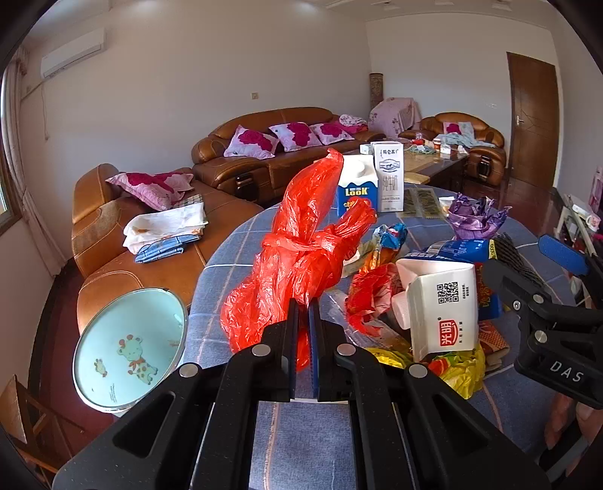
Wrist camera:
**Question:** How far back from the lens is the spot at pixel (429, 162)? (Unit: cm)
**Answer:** I'd estimate 132.8 centimetres.

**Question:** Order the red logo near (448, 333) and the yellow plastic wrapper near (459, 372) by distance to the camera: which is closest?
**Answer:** I'd say the yellow plastic wrapper.

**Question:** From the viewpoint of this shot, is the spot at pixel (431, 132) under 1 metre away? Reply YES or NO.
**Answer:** NO

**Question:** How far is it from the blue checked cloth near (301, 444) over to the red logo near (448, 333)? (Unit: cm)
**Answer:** They're about 13.3 centimetres apart.

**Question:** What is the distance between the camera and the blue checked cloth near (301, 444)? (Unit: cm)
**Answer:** Around 12.1 centimetres.

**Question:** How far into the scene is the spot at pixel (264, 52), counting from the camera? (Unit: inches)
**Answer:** I'd estimate 85.5 inches.

